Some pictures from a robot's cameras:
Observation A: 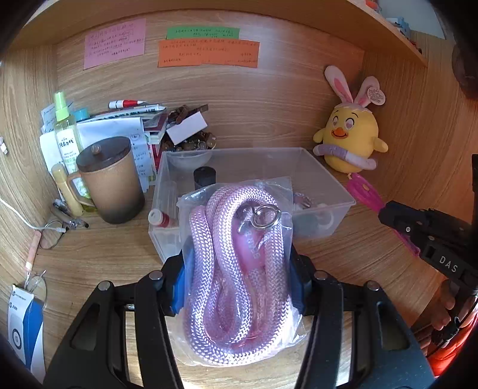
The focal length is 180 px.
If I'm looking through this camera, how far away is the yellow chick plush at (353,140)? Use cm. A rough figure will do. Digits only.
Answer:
34
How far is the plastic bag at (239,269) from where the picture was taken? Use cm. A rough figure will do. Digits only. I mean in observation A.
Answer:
10
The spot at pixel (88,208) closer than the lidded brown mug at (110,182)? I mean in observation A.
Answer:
No.
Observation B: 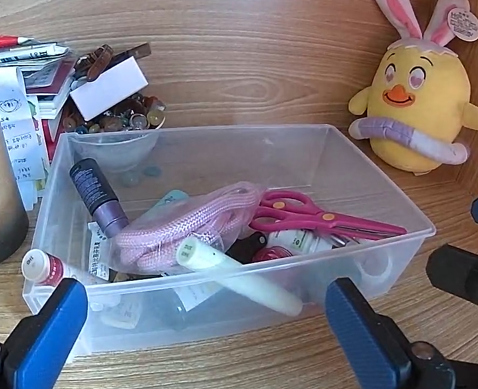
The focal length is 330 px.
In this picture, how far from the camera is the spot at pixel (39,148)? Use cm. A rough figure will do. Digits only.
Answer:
26
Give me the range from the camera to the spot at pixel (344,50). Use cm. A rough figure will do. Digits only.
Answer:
42
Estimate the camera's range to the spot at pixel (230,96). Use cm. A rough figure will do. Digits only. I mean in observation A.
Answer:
36
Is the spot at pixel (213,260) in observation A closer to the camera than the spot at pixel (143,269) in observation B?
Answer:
Yes.
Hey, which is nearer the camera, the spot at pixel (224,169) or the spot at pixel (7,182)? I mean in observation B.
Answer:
spot at pixel (7,182)
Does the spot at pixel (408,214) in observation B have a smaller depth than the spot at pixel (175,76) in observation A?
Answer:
Yes.
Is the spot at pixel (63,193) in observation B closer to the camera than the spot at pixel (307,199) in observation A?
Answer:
Yes.
